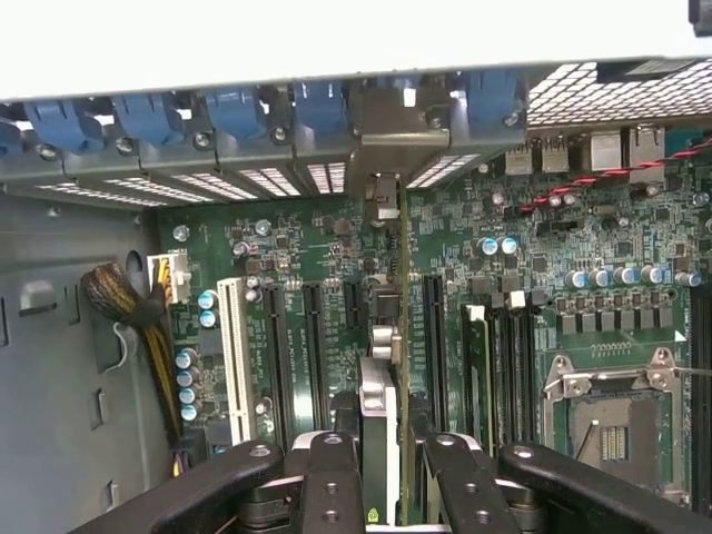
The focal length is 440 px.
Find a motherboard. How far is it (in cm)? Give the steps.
Position in the image: (550, 327)
Endpoints: (191, 290), (690, 332)
Apparent size = sqrt((690 - 191)**2 + (332 - 290)**2) = 501 px
Actual size ~ 26.6 cm
Distance = focal length * actual size / apparent size = 440 * 26.6 / 501 = 23.4 cm
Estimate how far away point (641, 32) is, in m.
0.07
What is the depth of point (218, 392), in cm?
22.9
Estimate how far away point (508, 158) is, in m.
0.21
